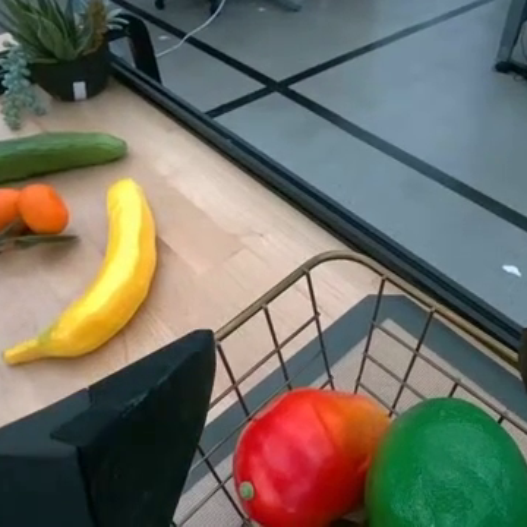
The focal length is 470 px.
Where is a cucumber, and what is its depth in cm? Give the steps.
Pixel: (2, 161)
Edge pixels: (30, 137), (38, 174)
Size in the image = sqrt((38 - 30)**2 + (174 - 137)**2) = 38 px
Real size ~ 3.6 cm
Distance from the camera = focal length * real size / size in the image = 470 * 3.6 / 38 = 44.5 cm
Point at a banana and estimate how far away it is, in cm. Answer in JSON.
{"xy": [100, 314], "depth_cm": 32.9}
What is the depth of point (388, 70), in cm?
242.8
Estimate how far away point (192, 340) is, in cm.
9.7
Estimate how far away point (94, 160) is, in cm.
47.8
